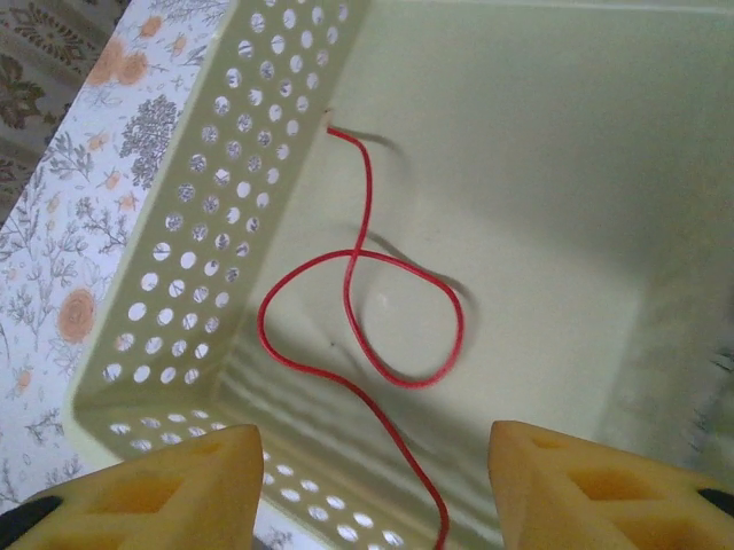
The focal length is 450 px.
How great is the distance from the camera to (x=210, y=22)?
336 mm

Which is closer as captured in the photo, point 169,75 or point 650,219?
point 650,219

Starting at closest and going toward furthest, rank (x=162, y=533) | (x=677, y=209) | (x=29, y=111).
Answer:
(x=162, y=533), (x=677, y=209), (x=29, y=111)

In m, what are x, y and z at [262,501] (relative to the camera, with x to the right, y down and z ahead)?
(-0.043, 0.091, 0.179)

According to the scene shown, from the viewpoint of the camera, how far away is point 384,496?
20.8cm

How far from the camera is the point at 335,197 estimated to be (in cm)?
25.4

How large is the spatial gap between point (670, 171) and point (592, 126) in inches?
1.54

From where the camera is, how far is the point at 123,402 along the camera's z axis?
8.16 inches

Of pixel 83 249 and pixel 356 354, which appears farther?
pixel 83 249

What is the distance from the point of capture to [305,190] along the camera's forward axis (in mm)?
263

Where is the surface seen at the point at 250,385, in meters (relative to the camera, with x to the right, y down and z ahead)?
(-0.067, 0.062, 0.251)

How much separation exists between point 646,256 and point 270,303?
18.9 cm

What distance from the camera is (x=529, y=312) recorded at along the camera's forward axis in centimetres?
20.1

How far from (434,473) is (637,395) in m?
0.095

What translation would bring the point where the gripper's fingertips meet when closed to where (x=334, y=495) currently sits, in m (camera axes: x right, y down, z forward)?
(-0.017, 0.063, 0.106)

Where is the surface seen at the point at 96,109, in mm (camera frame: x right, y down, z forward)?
(-229, -138, 370)

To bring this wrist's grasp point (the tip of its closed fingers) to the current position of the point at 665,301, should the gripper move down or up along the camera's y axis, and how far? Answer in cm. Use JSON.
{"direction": "up", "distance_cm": 2.6}

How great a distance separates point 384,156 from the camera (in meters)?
0.247

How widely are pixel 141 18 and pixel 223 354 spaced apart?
30.6 cm

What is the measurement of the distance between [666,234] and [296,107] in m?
0.193

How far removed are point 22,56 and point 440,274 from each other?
45.2 centimetres

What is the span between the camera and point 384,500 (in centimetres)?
20.8

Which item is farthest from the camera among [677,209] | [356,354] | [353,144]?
[353,144]

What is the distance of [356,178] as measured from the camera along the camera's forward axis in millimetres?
252

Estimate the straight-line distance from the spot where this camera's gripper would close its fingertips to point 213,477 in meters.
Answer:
0.035

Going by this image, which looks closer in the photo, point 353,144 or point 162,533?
point 162,533

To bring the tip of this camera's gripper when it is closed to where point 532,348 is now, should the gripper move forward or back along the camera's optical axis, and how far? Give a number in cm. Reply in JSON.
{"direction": "forward", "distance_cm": 10.4}
